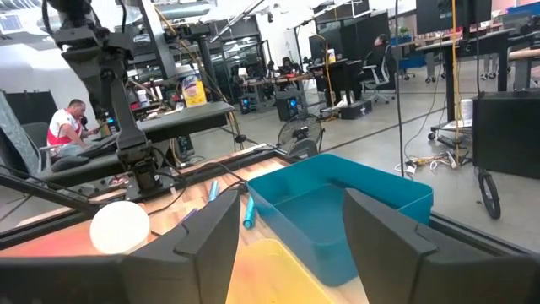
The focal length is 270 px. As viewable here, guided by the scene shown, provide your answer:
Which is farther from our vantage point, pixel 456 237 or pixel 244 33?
pixel 244 33

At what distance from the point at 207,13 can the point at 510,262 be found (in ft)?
19.076

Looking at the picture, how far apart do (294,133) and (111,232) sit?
9.439 feet

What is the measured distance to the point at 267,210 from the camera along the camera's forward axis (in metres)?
0.439

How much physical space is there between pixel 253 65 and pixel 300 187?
549.9 centimetres

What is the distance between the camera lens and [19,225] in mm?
693

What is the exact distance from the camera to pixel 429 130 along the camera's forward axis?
10.816 ft

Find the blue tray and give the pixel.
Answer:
[337, 211]

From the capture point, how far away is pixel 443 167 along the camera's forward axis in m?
2.364

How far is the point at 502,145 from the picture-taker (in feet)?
6.461

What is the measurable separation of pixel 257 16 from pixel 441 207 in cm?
489.8

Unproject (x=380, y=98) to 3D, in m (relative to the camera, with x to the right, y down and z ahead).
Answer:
(2.252, -1.121, 5.424)

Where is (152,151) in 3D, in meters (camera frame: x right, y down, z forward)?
(-0.298, -0.008, 0.707)

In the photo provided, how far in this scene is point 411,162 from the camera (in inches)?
100.60

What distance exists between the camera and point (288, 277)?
31.0cm

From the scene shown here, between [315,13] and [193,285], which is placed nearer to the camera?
[193,285]

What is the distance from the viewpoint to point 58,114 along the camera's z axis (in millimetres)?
3486

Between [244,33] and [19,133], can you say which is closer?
[19,133]
